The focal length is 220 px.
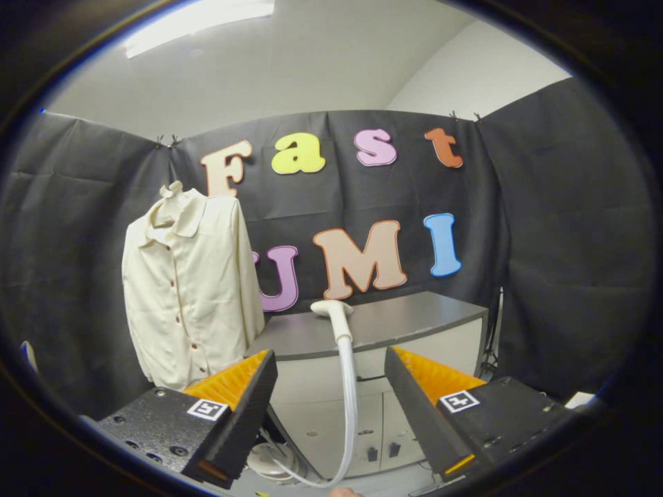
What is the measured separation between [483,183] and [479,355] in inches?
34.94

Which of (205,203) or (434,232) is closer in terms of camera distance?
(205,203)

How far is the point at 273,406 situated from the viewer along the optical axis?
0.35 meters

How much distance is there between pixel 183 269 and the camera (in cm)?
44.0

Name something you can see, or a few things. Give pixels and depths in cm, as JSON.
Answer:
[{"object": "cabinet", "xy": [409, 321], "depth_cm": 44.4}]

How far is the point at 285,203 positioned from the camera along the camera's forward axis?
0.87 m

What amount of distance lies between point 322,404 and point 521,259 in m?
1.01

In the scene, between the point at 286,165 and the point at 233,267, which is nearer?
the point at 233,267

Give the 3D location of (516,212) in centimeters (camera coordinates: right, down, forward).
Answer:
(85.8, -20.0, 74.5)

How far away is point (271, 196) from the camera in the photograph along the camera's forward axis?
872 millimetres

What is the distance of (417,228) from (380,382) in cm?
69.4

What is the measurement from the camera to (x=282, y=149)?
2.942 ft

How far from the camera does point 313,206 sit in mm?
870

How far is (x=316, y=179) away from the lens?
88.4cm

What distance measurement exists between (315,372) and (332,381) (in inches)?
1.60

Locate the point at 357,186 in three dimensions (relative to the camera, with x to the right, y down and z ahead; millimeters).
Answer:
(106, -295, 879)

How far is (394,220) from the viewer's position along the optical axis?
866mm

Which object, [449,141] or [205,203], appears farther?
[449,141]
